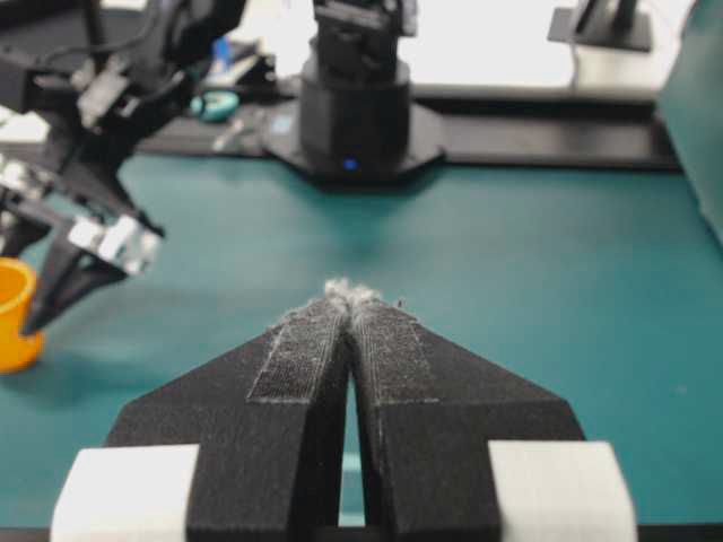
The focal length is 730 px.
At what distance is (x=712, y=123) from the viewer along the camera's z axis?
1.634 ft

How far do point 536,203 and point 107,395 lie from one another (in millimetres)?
319

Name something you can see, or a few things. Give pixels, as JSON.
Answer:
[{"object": "cup", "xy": [15, 317]}]

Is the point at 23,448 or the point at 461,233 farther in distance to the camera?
the point at 461,233

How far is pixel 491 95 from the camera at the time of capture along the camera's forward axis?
63.6 cm

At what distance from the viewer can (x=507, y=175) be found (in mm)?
559

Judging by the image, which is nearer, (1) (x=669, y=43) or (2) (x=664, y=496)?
(2) (x=664, y=496)

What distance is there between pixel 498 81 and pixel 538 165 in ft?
0.41

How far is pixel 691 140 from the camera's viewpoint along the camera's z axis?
530 millimetres

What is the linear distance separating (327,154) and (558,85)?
248 millimetres

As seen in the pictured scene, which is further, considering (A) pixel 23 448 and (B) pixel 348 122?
(B) pixel 348 122

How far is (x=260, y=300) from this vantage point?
1.412ft

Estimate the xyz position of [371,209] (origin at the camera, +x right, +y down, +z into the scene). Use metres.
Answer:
(0.010, -0.051, 0.513)

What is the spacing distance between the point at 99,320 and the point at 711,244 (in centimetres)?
39.4

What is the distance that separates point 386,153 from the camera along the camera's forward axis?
0.53 metres

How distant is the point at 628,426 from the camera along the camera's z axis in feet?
1.18

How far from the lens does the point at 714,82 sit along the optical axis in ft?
1.64

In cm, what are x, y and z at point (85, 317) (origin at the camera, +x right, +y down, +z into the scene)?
(-15.4, 2.0, 41.6)
